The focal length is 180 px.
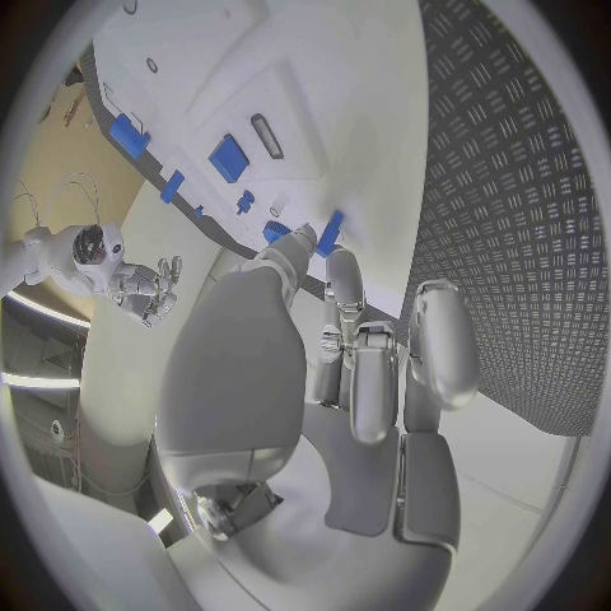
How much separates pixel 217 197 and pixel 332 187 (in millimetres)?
184

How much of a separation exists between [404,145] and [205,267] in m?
1.530

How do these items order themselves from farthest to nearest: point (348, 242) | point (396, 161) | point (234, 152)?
1. point (348, 242)
2. point (234, 152)
3. point (396, 161)

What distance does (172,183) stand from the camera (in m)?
0.157

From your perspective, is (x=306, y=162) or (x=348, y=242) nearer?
(x=306, y=162)

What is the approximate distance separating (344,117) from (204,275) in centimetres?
152.5

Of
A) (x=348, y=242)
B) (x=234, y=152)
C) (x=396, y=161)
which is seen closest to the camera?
(x=396, y=161)

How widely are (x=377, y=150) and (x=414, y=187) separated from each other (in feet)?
0.074

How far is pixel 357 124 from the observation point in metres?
0.055

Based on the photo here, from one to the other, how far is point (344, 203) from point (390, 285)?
0.086 m

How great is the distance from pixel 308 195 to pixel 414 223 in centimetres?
7.2

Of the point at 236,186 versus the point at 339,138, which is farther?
the point at 236,186

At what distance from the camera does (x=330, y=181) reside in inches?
3.59

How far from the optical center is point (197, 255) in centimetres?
117.0

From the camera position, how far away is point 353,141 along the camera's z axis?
63 millimetres

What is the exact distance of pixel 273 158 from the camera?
0.088 meters

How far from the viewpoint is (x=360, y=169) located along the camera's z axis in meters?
0.074

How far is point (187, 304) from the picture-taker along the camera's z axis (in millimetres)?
1234

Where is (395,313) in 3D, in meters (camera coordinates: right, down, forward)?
(0.106, 0.008, 0.193)

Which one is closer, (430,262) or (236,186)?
(430,262)

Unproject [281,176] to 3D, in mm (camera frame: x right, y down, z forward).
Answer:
(-17, -67, 99)

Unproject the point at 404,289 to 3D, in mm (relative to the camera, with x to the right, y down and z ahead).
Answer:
(88, -12, 144)

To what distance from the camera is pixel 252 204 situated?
0.172 m
